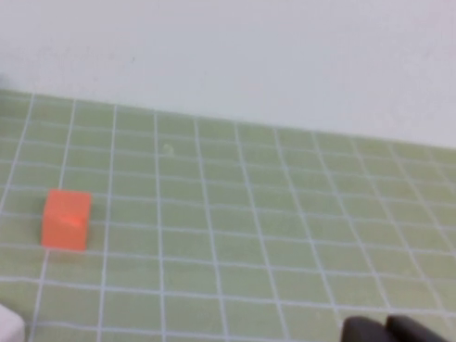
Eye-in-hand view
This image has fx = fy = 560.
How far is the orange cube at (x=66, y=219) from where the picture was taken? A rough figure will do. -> Around 47 cm.
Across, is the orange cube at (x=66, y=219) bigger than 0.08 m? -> No.
